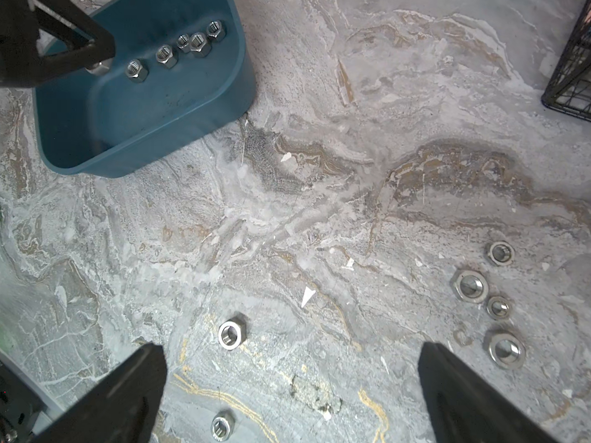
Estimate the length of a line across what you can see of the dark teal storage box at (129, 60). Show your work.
Real size: about 17.1 cm
Edges: (102, 7), (175, 149)
Apparent size = sqrt((175 - 102)^2 + (149 - 7)^2) = 160 px
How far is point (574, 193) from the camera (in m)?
0.233
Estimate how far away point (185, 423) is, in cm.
27.4
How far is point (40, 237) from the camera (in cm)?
36.0
